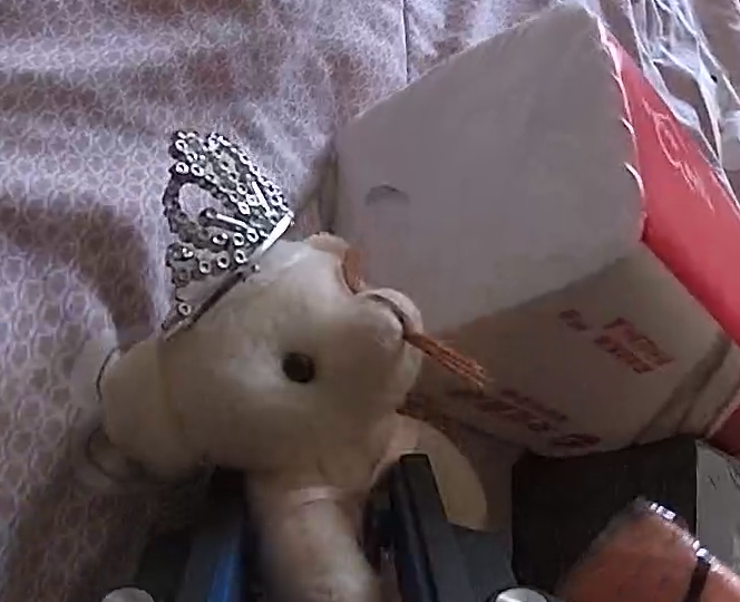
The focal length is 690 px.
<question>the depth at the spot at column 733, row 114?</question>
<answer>Roughly 53.7 cm</answer>
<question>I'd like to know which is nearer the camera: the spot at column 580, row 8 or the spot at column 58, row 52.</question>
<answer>The spot at column 58, row 52</answer>
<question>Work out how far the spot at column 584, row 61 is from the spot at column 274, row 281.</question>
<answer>Roughly 8.3 cm</answer>
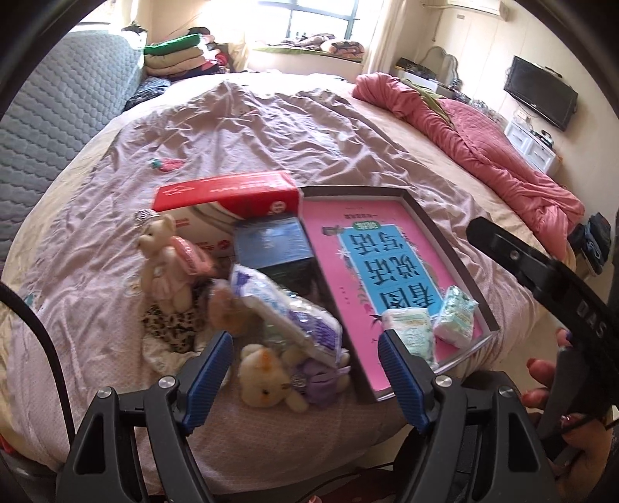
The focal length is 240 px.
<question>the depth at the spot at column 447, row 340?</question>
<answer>Roughly 25.1 cm</answer>
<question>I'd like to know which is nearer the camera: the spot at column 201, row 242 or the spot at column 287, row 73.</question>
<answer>The spot at column 201, row 242</answer>
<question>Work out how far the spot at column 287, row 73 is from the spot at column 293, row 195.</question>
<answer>Roughly 291.9 cm</answer>
